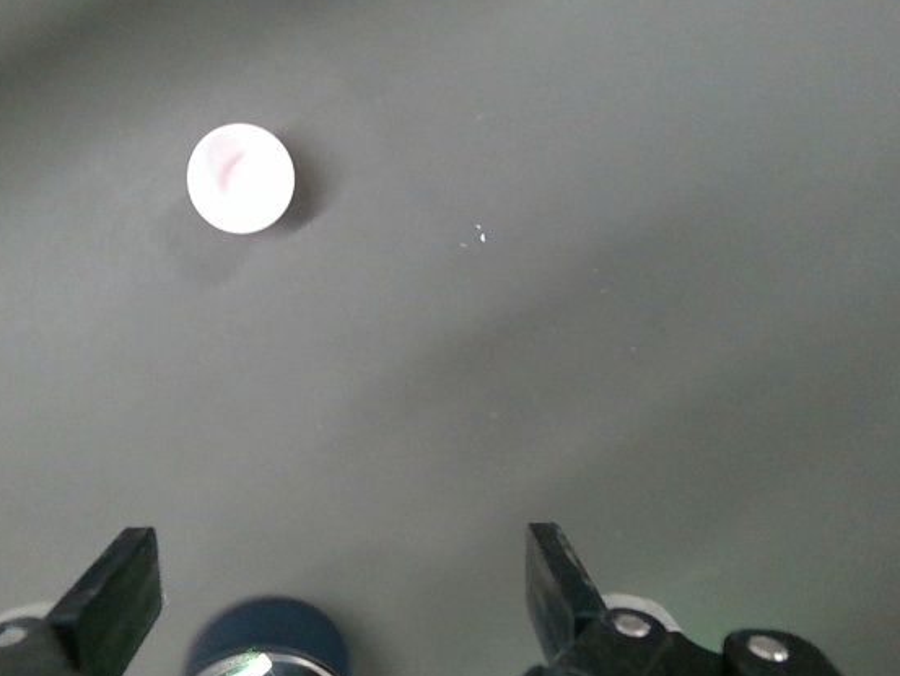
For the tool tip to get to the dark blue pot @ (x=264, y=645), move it 0.094 meters left, 0.245 meters down and 0.358 meters forward.
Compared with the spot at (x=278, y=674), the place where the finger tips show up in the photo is higher.
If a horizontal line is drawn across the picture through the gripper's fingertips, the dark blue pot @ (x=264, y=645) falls below it.
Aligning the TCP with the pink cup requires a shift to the left.
